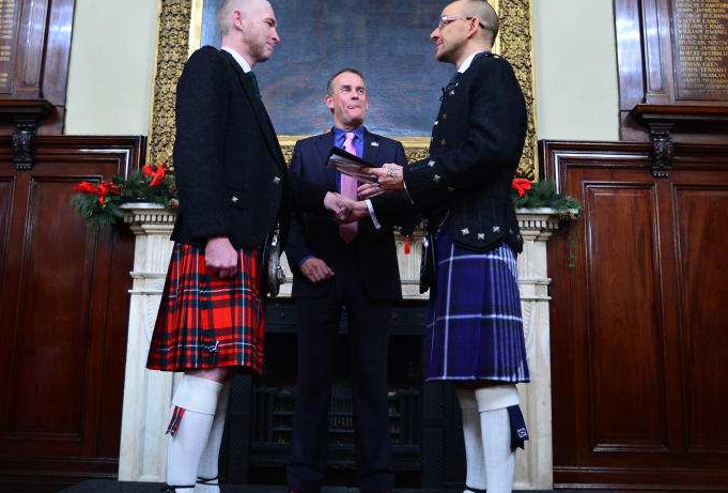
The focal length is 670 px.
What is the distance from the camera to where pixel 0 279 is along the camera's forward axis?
390 centimetres

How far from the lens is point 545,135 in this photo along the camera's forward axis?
406 cm

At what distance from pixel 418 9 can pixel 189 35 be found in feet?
4.69

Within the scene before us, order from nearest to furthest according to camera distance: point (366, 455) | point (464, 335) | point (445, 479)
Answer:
point (464, 335)
point (366, 455)
point (445, 479)

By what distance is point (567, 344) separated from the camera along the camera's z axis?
12.6 ft

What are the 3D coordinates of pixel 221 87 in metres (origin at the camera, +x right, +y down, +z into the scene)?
(-0.43, -0.49, 2.03)

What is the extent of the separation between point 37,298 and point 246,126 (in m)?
2.45

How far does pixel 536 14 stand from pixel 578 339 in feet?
6.65

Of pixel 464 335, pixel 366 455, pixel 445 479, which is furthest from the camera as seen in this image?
pixel 445 479

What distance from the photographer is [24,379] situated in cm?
380

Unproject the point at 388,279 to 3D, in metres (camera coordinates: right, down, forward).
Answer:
(0.10, 0.13, 2.71)

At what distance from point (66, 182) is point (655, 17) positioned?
12.3ft

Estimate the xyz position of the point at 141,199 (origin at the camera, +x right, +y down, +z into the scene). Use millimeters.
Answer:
(-1229, -261, 3670)

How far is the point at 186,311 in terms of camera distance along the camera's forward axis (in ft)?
6.37

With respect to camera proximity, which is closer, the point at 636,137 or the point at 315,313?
the point at 315,313

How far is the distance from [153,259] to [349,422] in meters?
1.39

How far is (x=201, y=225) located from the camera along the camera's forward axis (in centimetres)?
191

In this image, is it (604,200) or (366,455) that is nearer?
(366,455)

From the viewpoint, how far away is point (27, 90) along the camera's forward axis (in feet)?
13.3

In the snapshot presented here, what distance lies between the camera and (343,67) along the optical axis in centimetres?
410

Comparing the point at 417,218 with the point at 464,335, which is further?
the point at 417,218

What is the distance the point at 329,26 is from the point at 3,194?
2231 millimetres

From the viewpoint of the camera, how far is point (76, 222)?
12.9 feet
